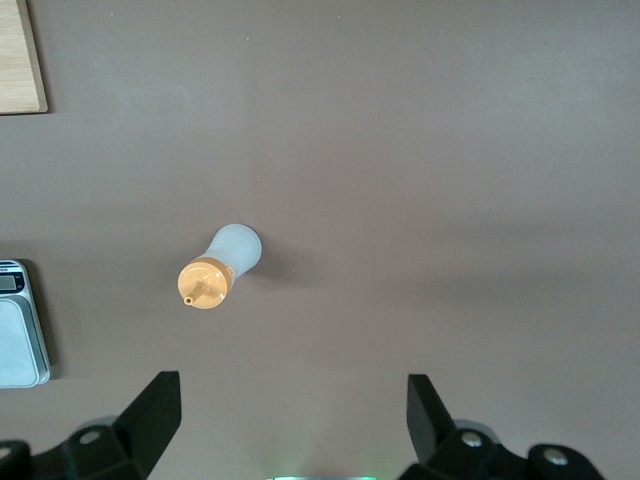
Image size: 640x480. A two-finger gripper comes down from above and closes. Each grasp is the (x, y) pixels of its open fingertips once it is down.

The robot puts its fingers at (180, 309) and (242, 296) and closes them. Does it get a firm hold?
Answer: No

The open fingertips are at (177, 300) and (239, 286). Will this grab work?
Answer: Yes

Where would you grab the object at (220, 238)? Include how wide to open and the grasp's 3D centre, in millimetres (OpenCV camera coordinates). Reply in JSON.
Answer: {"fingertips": [[170, 278], [239, 283]], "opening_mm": 73, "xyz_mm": [-125, 42, 410]}

